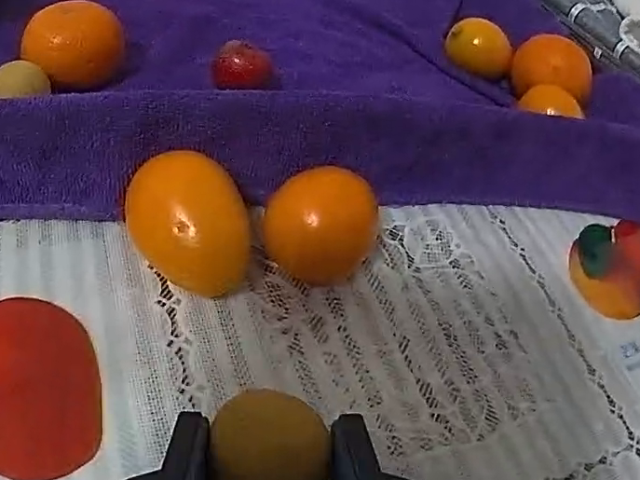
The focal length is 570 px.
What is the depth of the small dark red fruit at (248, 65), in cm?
21.1
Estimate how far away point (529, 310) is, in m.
0.175
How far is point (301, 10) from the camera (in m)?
0.282
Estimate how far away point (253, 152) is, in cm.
16.5
